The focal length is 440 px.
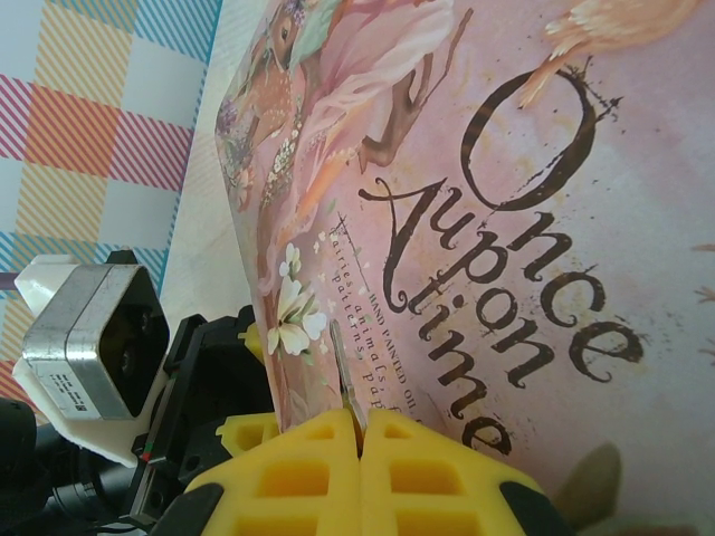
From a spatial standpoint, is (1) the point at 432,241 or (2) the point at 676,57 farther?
(1) the point at 432,241

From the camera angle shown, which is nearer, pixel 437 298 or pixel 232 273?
pixel 437 298

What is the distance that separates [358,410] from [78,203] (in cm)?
57.6

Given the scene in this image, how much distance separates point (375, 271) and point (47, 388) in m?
0.110

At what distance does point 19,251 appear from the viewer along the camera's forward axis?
1.751 feet

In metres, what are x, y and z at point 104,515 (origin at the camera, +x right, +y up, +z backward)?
(-0.110, -0.109, -0.193)

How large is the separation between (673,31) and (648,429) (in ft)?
0.193

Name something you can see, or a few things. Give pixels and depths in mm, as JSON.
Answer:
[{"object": "tin", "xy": [503, 223], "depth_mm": 82}, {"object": "key", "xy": [343, 363], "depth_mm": 113}]

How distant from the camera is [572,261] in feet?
0.235

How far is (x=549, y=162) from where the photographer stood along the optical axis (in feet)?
0.250

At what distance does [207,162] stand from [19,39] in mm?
236

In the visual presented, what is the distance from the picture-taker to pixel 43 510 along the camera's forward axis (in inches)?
7.87

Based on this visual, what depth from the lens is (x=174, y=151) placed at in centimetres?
59.2

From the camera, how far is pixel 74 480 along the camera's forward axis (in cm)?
19.3

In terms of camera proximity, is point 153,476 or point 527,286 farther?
point 153,476

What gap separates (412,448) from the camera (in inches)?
2.90

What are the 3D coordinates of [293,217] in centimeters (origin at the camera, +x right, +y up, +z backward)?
(-1.9, 1.7, -13.9)

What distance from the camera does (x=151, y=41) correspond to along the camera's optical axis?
1.749ft
